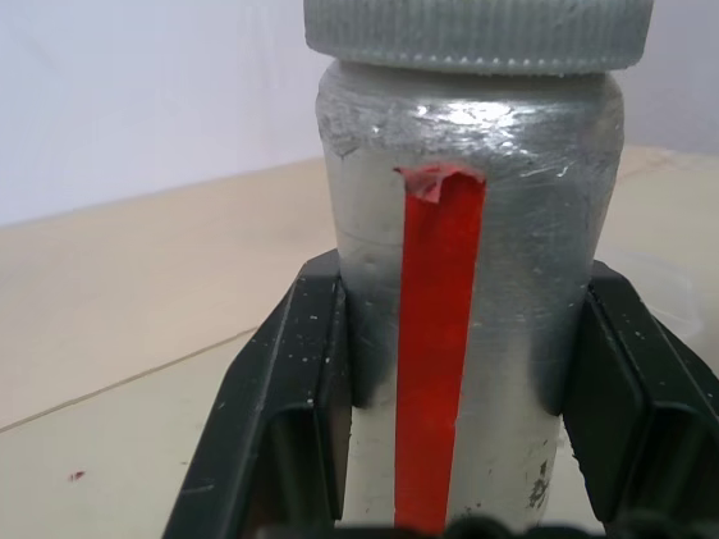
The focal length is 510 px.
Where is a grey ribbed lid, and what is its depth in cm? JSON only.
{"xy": [470, 26], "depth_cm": 5.5}
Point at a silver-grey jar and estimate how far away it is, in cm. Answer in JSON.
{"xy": [541, 136], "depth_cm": 5.9}
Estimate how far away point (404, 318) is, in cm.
6.5
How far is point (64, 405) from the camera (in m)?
0.235
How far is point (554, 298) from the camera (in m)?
0.068
